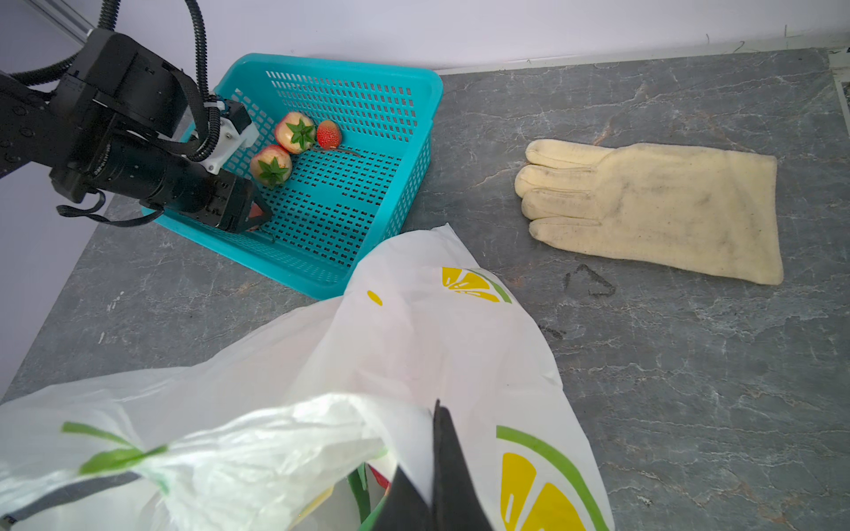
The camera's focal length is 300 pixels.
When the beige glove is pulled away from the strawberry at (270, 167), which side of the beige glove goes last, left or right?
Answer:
left
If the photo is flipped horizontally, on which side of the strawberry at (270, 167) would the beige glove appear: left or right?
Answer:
left
